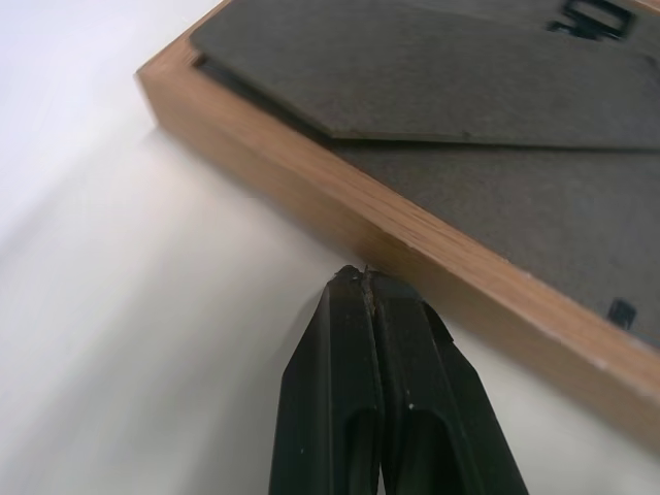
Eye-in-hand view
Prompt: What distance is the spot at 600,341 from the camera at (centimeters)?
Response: Roughly 7.9 centimeters.

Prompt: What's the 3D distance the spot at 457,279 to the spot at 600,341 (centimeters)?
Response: Roughly 3.0 centimeters.

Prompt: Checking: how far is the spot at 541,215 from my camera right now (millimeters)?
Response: Roughly 93 millimeters.

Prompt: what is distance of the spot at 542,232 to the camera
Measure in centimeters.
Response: Roughly 9.1 centimeters.

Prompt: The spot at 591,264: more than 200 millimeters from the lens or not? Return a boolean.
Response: False

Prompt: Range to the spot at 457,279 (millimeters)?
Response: Roughly 82 millimeters.

